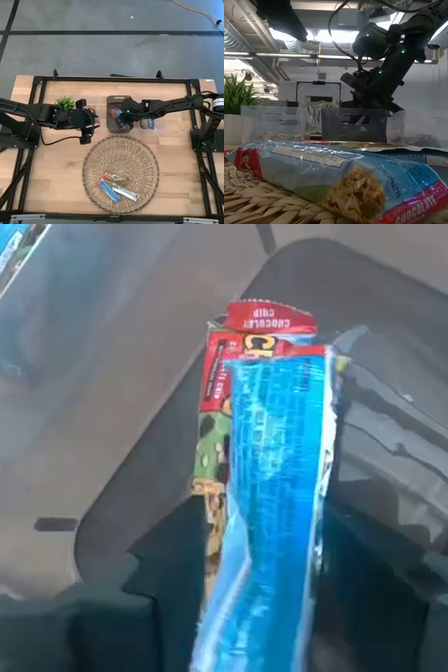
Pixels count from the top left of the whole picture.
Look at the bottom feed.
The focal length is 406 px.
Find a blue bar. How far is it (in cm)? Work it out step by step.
Pixel: (265, 460)
Edges: (228, 500), (322, 510)
Apparent span = √((322 − 228)² + (510 − 500)²) = 95 px
True span ≈ 2.4 cm
Depth = focal length × true span / apparent span = 406 × 2.4 / 95 = 10.3 cm
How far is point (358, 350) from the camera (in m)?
0.150
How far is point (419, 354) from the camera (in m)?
0.144
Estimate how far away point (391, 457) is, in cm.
14.2
